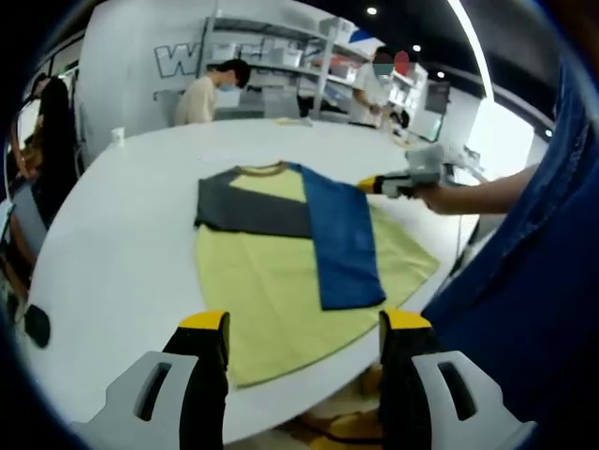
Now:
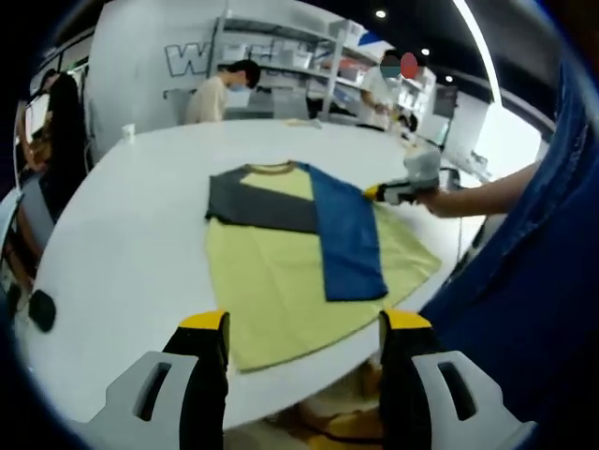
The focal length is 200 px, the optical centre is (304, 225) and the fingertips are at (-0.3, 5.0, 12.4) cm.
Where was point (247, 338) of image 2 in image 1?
[241, 349]
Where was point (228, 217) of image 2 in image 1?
[217, 224]
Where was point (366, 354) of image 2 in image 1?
[365, 365]
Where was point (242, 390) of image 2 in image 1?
[241, 404]
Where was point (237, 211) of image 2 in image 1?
[226, 216]
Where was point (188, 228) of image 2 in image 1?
[178, 234]
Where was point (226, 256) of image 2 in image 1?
[215, 263]
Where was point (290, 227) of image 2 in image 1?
[282, 232]
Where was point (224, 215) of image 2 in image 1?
[213, 221]
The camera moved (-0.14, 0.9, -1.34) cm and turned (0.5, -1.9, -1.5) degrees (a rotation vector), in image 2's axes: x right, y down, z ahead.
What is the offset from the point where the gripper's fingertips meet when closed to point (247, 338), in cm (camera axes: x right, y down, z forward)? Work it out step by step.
Same point in image 1: (241, 349)
Lens distortion: too large to triangulate
Depth: about 17.6 cm
Right of the camera: about -5.8 cm
Down from the camera: about 11.6 cm
Offset = (right, down, depth) - fingertips = (-5.8, 11.6, 17.6) - (-0.3, 5.0, 12.4) = (-5.5, 6.6, 5.2) cm
Between the fingers? no
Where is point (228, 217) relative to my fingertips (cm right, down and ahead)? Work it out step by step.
Same point in image 1: (217, 224)
Lens distortion: small
Corrected for the turn = (217, 224) rotated by (-0.5, 1.9, 1.5) degrees = (225, 224)
Shift in y = 224 - 217 = 7 px, too small to triangulate
Depth: about 30.4 cm
Right of the camera: about -12.2 cm
Down from the camera: about -1.2 cm
Offset = (right, down, depth) - fingertips = (-12.2, -1.2, 30.4) - (-0.3, 5.0, 12.4) = (-11.9, -6.2, 18.0) cm
Between the fingers? no
